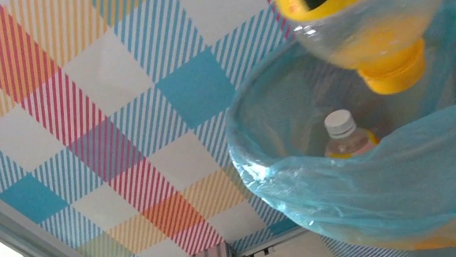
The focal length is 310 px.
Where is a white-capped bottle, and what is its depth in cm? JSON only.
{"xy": [339, 133], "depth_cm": 36.3}
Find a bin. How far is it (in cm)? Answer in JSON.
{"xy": [322, 192], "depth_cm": 23.3}
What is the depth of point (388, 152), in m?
0.193
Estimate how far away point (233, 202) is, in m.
0.559
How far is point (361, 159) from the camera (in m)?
0.201
